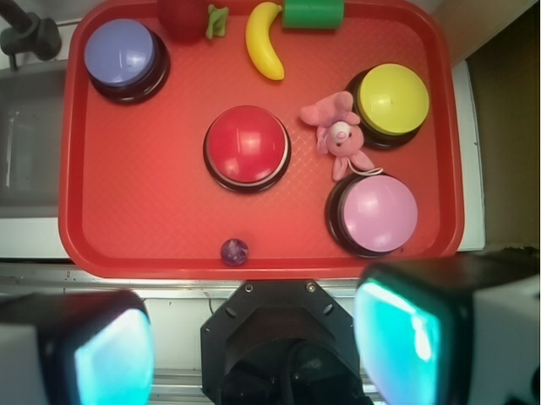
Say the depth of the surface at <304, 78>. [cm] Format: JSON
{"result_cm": 29.3}
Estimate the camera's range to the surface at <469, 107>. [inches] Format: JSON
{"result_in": 12.0}
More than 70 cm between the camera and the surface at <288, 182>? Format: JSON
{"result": false}
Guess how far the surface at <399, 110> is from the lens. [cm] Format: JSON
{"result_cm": 25.4}
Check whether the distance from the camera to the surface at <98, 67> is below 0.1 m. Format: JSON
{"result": false}
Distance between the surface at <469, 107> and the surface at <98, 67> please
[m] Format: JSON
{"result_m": 0.405}
